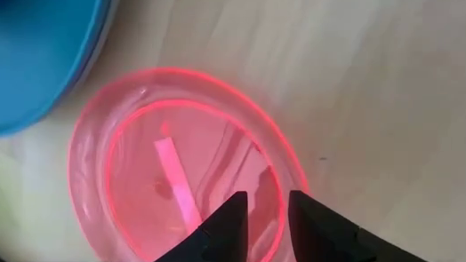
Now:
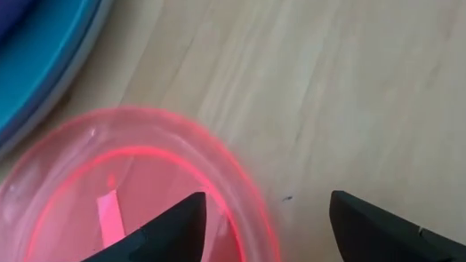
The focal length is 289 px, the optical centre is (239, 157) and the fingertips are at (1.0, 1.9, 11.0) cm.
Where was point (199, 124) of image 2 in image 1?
[238, 87]
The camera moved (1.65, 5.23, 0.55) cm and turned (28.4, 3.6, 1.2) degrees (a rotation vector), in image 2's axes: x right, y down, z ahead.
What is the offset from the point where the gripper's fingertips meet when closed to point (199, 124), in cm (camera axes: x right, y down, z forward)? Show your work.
In image 1: (238, 87)
Lens distortion: small
With the camera's turn undone = (238, 87) rotated by (-28.4, -3.6, -1.2) degrees = (219, 234)
Shift in y = 234 − 124 = 110 px
Pixels from centre = 234 − 157 = 77 px
Depth = (focal length × move down − pixels from centre × move ahead) ÷ shift = (289 × 5.23 − 77 × 0.55) ÷ 110 = (1511.47 − 42.35) ÷ 110 = 1469.12 ÷ 110 = 13.4 cm
Right of the camera = (x − centre x) × depth ÷ focal length = (199 − 239) × 13.4 ÷ 289 = -1.9 cm
Down from the camera = (y − centre y) × depth ÷ focal length = (124 − 157) × 13.4 ÷ 289 = -1.5 cm
From the fingertips = (right, down, depth) − fingertips = (-1.9, -1.5, 13.4) − (1.0, 1.9, 11.0) = (-2.9, -3.4, 2.4) cm
Would the fingertips close on that exact spot? no
